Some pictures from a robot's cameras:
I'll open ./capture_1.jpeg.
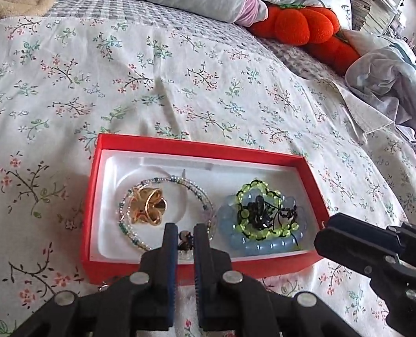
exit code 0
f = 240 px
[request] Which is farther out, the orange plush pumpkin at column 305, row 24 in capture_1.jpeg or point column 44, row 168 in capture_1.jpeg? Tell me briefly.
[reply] Probably the orange plush pumpkin at column 305, row 24 in capture_1.jpeg.
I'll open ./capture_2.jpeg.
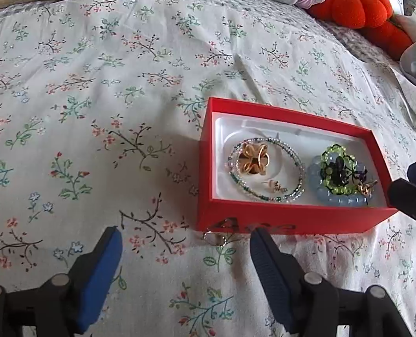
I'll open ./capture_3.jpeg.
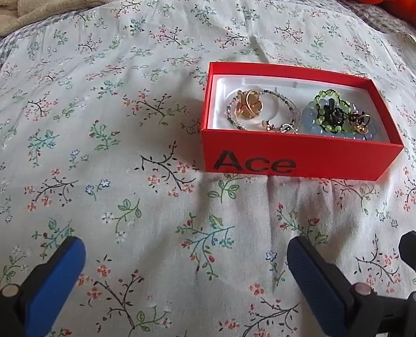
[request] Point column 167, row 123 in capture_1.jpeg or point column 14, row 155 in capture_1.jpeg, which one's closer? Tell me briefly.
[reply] Point column 14, row 155 in capture_1.jpeg, I think.
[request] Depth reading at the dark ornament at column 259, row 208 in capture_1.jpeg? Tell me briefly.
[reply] 16.2 cm.
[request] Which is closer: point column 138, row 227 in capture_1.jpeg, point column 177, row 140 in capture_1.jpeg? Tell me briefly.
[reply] Point column 138, row 227 in capture_1.jpeg, it seems.
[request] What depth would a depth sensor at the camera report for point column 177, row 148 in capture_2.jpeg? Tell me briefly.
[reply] Its depth is about 21.5 cm.
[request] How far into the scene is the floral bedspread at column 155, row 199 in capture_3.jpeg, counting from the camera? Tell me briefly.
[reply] It's 19.8 cm away.
